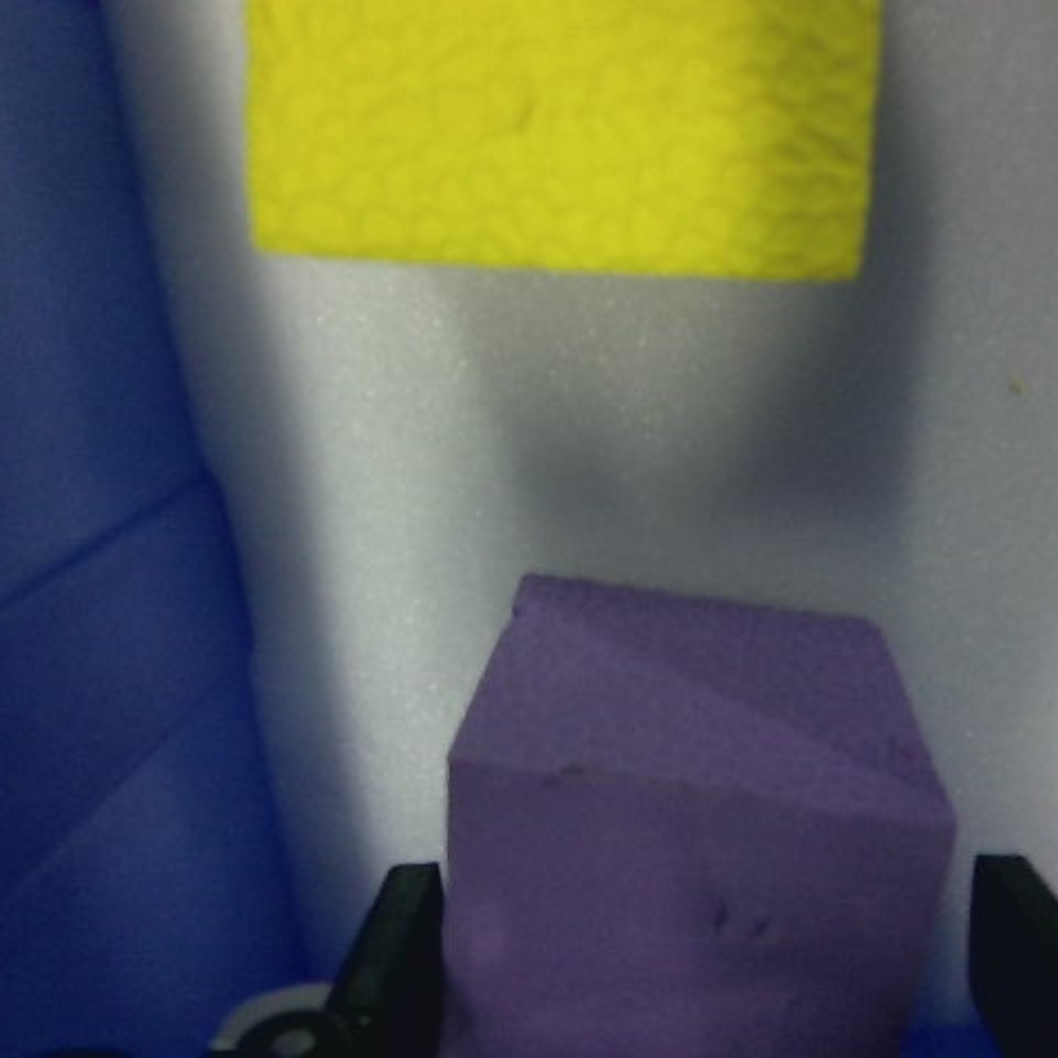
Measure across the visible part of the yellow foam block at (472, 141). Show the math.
Real size ≈ 5.9 cm
Edge pixels: (247, 141), (871, 141)
Size in the image = 871 - 247 = 624 px
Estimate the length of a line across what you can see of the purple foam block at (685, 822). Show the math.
Real size ≈ 5.9 cm
Edge pixels: (447, 815), (956, 831)
Size in the image = √((956 - 447)² + (831 - 815)²) = 509 px
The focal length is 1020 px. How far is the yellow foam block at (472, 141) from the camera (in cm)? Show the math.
Depth = focal length × real size / size in the image = 1020 × 5.9 / 624 = 9.6 cm
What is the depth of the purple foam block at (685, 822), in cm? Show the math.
Depth = focal length × real size / size in the image = 1020 × 5.9 / 509 = 11.8 cm
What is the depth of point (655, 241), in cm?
9.8
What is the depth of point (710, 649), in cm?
15.6
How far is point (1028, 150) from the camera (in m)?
0.15
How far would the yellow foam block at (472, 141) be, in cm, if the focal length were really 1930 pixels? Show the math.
Depth = focal length × real size / size in the image = 1930 × 5.9 / 624 = 18.2 cm
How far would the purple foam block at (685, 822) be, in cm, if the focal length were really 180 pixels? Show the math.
Depth = focal length × real size / size in the image = 180 × 5.9 / 509 = 2.1 cm
